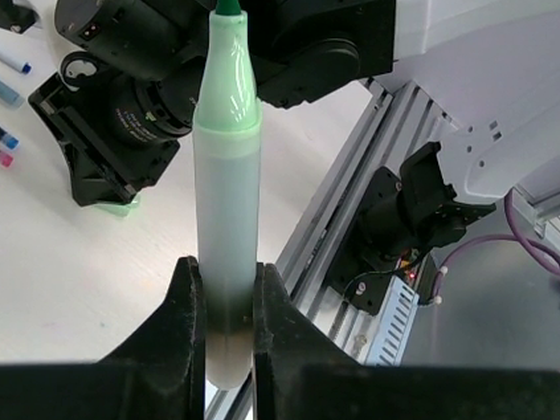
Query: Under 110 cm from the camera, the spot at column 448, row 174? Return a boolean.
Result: True
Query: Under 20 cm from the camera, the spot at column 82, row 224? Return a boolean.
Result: False
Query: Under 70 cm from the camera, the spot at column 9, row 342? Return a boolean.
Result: True
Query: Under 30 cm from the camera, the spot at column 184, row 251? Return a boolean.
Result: False
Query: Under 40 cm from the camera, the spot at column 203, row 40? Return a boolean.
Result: True
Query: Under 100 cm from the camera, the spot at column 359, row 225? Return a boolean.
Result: True
